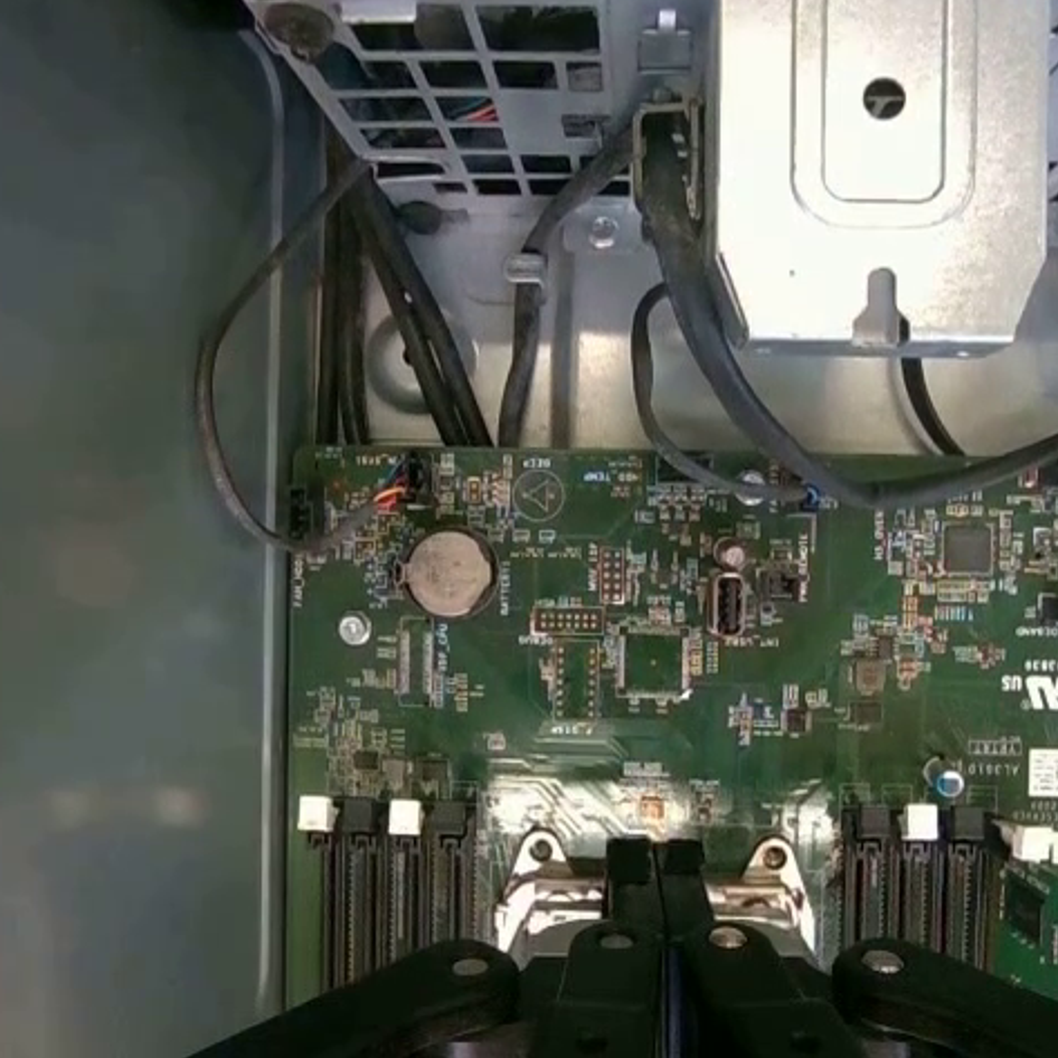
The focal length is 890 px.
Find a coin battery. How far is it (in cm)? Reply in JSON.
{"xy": [448, 573], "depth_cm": 20.8}
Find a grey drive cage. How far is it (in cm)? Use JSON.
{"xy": [880, 168], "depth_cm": 12.9}
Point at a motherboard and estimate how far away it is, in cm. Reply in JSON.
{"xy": [790, 660], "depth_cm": 21.1}
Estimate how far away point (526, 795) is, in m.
0.213
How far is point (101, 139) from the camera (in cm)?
14.1
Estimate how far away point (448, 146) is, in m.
0.190
